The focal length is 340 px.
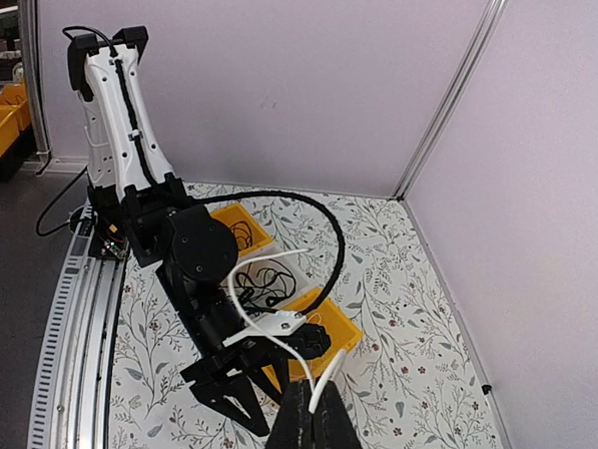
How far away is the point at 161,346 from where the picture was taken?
0.519 m

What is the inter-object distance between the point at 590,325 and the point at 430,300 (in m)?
0.375

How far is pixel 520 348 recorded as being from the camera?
21.88 inches

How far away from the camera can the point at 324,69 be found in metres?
0.721

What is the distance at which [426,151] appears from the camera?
905mm

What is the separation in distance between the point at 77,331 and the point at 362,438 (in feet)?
1.684

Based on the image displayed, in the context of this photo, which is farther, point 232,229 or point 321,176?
point 321,176

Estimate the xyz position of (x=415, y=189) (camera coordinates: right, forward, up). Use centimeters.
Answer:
(34.3, 96.5, 10.1)

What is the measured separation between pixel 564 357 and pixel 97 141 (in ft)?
2.850

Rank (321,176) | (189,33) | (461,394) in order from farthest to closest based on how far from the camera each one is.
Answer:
(321,176), (189,33), (461,394)

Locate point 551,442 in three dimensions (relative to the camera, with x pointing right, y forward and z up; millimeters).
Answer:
(469, 426, -413)

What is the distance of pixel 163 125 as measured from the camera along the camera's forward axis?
0.762m

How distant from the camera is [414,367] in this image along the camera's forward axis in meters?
0.605

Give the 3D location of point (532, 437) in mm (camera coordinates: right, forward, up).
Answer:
(456, 471, -423)

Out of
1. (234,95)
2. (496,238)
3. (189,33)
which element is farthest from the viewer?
(234,95)

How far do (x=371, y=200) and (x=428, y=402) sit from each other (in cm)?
56.1

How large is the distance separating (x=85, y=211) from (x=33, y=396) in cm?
41.3

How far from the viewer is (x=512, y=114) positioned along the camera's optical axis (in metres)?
0.610

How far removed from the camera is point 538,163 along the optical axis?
1.805 ft

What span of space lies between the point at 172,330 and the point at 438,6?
866mm

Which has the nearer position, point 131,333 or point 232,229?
point 131,333

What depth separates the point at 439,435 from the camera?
0.508m

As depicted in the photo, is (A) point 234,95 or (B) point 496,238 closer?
(B) point 496,238
